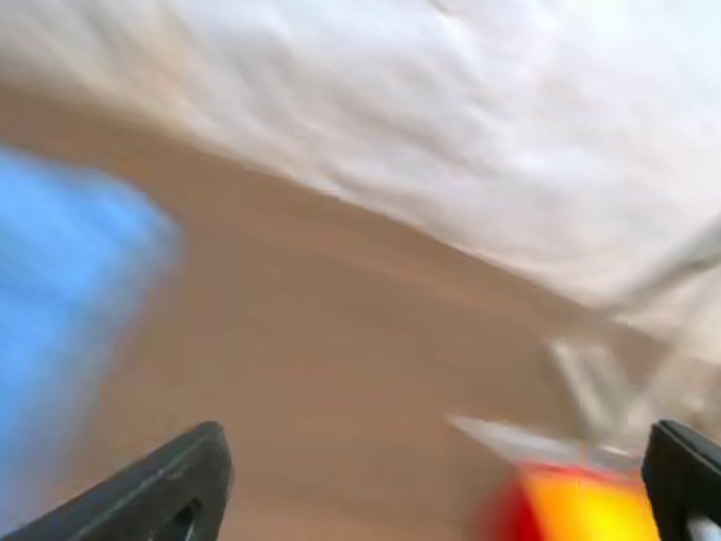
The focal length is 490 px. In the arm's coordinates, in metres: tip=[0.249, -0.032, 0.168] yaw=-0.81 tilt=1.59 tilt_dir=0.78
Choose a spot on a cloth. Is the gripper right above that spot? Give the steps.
Cloth: pixel (30, 302)
Where the gripper would land: below the picture
Error right in the picture ≈ -0.156 m
Error up in the picture ≈ 0.148 m
Picture right, in the arm's axes = (cos(yaw), sin(yaw)) = (cos(-0.81), sin(-0.81)) = (0.689, -0.724)
Picture up, in the arm's axes = (-sin(yaw), cos(yaw)) = (0.724, 0.689)
Move = error right · picture right + error up · picture up = -0.156 · (0.689, -0.724) + 0.148 · (0.724, 0.689) = (0.000, 0.215) m
Goal = tip + move = (0.249, -0.032) + (0.000, 0.215) = (0.249, 0.183) m
Length of the move = √(0.000² + 0.215²) = 0.215 m
Lined up (within 0.02 m)? 0.215 ≥ 0.02, so no
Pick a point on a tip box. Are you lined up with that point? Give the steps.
Tip box: pixel (586, 508)
Where the gripper would land: below the picture
Error right in the picture ≈ 0.185 m
Error up in the picture ≈ 0.145 m
Picture right, in the arm's axes = (cos(yaw), sin(yaw)) = (cos(-0.81), sin(-0.81)) = (0.689, -0.724)
Picture up, in the arm's axes = (-sin(yaw), cos(yaw)) = (0.724, 0.689)
Move = error right · picture right + error up · picture up = 0.185 · (0.689, -0.724) + 0.145 · (0.724, 0.689) = (0.232, -0.034) m
Goal = tip + move = (0.249, -0.032) + (0.232, -0.034) = (0.481, -0.066) m
Length of the move = √(0.232² + (-0.034)²) = 0.234 m
Lined up (within 0.02 m)? 0.234 ≥ 0.02, so no
